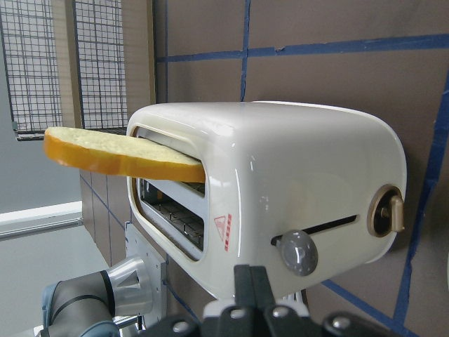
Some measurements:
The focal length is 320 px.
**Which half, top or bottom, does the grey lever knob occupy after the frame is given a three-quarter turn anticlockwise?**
bottom

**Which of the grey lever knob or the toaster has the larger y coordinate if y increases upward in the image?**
the toaster

